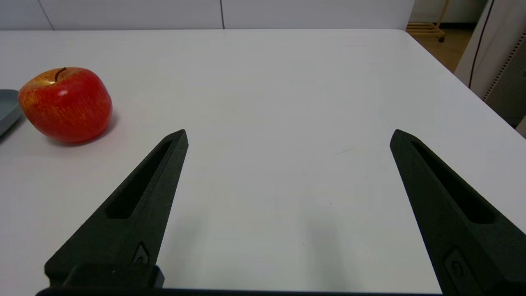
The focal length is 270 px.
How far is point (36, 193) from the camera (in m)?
0.230
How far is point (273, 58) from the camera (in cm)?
44.2
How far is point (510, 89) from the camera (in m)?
0.761
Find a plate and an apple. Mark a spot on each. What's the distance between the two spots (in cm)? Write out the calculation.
Plate: pixel (7, 110), depth ~ 31.1 cm
Apple: pixel (66, 105), depth ~ 25.2 cm
Offset in the image plane ~ 11.2 cm
Depth offset = 31.1 - 25.2 = 5.9 cm
Total distance = sqrt(offset in the image plane**2 + depth offset**2) = sqrt(11.2**2 + 5.9**2) = 12.7 cm
